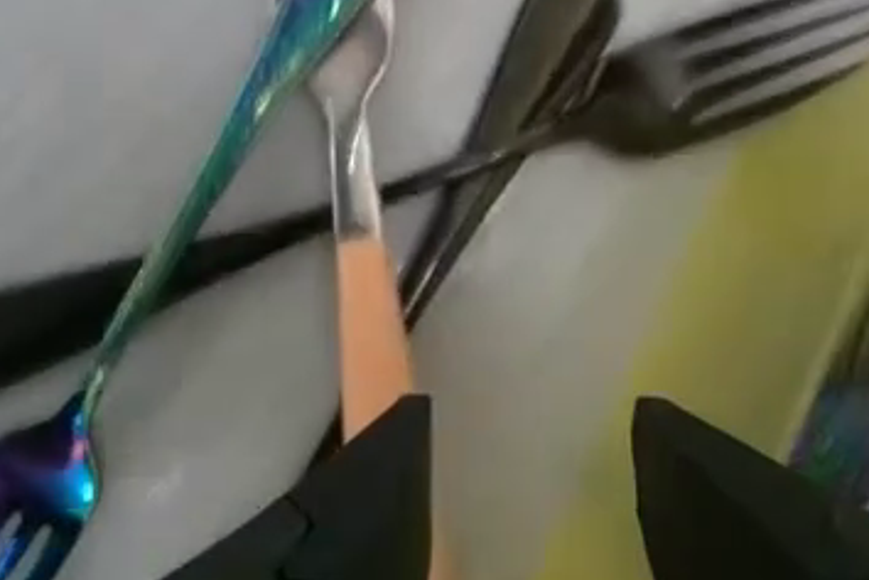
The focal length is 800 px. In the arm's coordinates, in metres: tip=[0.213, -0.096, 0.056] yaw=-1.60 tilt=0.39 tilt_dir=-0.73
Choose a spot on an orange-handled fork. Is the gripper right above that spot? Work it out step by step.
Orange-handled fork: pixel (371, 320)
Going straight down, the gripper lands at: (434, 363)
Error right in the picture ≈ -0.015 m
Error up in the picture ≈ 0.011 m
Picture right, in the arm's axes = (cos(yaw), sin(yaw)) = (cos(-1.60), sin(-1.60)) = (-0.029, -1.000)
Picture up, in the arm's axes = (-sin(yaw), cos(yaw)) = (1.000, -0.029)
Move = error right * picture right + error up * picture up = -0.015 * (-0.029, -1.000) + 0.011 * (1.000, -0.029) = (0.011, 0.015) m
New position = tip + move = (0.213, -0.096) + (0.011, 0.015) = (0.224, -0.081) m
Distance to move = sqrt(0.011^2 + 0.015^2) = 0.019 m
Lined up (within 0.02 m)? 0.019 < 0.02, so yes
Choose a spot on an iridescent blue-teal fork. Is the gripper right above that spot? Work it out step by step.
Iridescent blue-teal fork: pixel (200, 210)
Going straight down, the gripper lands at: (434, 363)
Error right in the picture ≈ -0.048 m
Error up in the picture ≈ 0.033 m
Picture right, in the arm's axes = (cos(yaw), sin(yaw)) = (cos(-1.60), sin(-1.60)) = (-0.029, -1.000)
Picture up, in the arm's axes = (-sin(yaw), cos(yaw)) = (1.000, -0.029)
Move = error right * picture right + error up * picture up = -0.048 * (-0.029, -1.000) + 0.033 * (1.000, -0.029) = (0.034, 0.047) m
New position = tip + move = (0.213, -0.096) + (0.034, 0.047) = (0.247, -0.049) m
Distance to move = sqrt(0.034^2 + 0.047^2) = 0.058 m
Lined up (within 0.02 m)? 0.058 >= 0.02, so no
